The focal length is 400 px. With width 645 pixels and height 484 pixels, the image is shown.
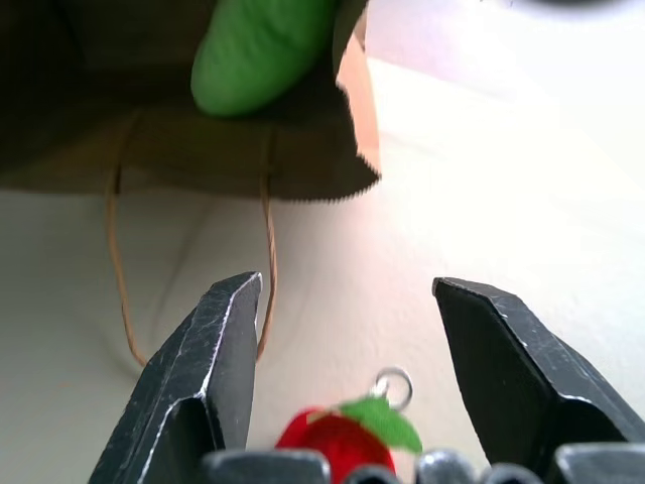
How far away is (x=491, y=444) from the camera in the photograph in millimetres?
74

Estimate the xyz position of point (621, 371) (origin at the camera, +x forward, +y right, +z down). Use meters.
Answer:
(0.176, 0.136, 0.058)

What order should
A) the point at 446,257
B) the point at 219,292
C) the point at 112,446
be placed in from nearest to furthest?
the point at 112,446
the point at 219,292
the point at 446,257

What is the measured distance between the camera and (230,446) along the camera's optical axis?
66mm

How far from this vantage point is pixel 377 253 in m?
0.202

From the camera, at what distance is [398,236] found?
0.679 feet

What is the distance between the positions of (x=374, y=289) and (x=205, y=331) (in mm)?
133

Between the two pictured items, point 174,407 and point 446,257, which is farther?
point 446,257

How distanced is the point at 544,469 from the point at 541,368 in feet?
0.051

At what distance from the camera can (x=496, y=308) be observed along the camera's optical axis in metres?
0.074

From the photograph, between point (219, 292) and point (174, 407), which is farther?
point (219, 292)

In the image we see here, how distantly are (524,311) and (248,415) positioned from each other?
0.056 meters

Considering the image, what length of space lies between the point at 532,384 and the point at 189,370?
0.054 meters

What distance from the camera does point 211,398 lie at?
6.0cm

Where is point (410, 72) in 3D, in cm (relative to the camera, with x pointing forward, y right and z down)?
(26.8, 6.3, -11.6)

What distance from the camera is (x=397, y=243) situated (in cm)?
20.5

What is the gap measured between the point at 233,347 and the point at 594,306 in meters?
0.193

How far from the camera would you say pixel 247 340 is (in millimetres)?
82

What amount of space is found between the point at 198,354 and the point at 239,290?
0.74 inches

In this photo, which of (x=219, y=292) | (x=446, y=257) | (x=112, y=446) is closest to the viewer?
(x=112, y=446)

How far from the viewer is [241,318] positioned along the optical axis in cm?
7.9

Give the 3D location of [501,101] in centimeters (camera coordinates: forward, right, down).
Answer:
(25.5, 11.9, -9.2)
